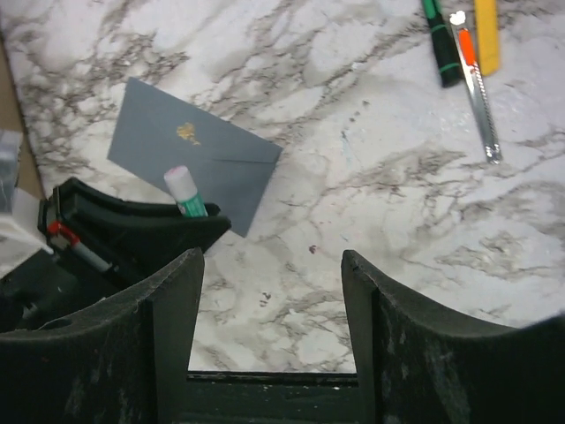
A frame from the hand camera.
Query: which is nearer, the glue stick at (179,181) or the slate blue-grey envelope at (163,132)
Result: The glue stick
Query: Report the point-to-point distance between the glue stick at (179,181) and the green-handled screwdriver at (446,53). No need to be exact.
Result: 25 centimeters
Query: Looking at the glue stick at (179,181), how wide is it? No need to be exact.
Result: 2 centimeters
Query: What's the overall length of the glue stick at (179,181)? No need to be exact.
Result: 4 centimeters
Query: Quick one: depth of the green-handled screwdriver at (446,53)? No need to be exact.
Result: 29 centimeters
